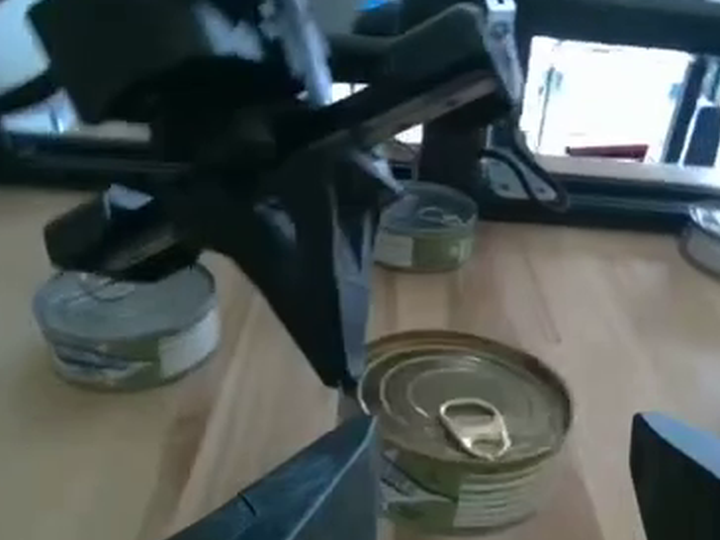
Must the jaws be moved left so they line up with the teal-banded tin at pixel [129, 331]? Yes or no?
Yes

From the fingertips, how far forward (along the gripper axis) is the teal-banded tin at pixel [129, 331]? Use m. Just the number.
0.182

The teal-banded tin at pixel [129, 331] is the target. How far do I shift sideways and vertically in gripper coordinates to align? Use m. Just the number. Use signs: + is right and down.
(-0.163, 0.050)

